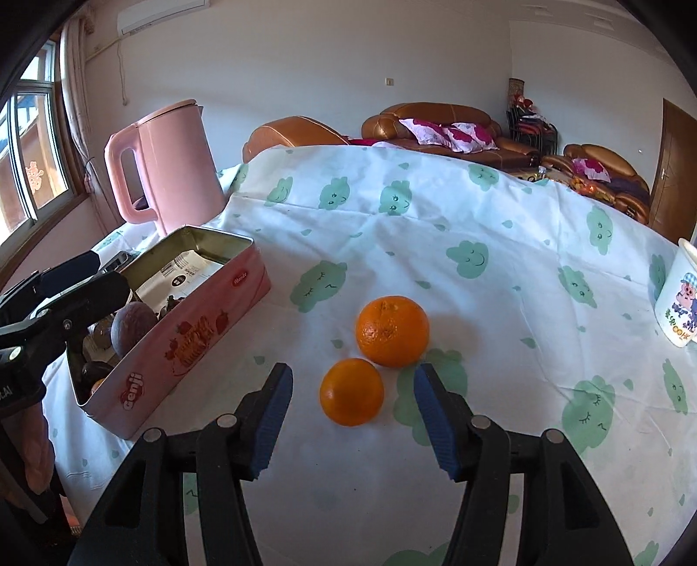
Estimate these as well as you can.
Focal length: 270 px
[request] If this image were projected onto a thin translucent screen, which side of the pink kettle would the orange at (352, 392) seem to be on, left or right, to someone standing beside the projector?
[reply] right
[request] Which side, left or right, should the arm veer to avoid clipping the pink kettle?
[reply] right
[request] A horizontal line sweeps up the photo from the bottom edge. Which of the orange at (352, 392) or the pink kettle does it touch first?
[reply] the orange
